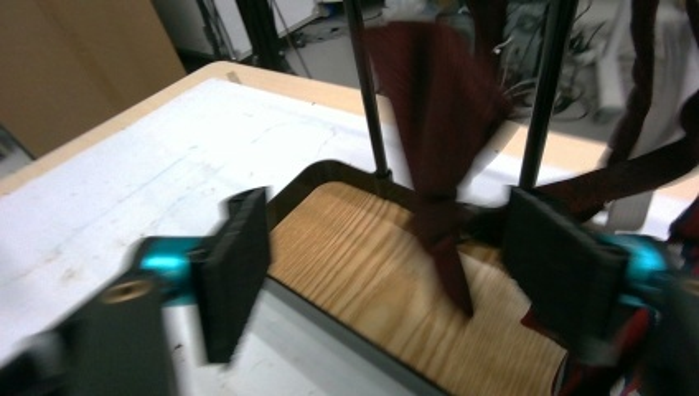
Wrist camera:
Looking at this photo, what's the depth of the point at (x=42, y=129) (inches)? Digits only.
57.4

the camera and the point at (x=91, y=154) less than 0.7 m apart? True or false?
true

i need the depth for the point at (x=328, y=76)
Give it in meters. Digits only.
1.862

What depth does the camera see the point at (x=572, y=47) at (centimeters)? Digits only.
161.8

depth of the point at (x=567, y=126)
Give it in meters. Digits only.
1.284

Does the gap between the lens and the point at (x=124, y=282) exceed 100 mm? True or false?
false

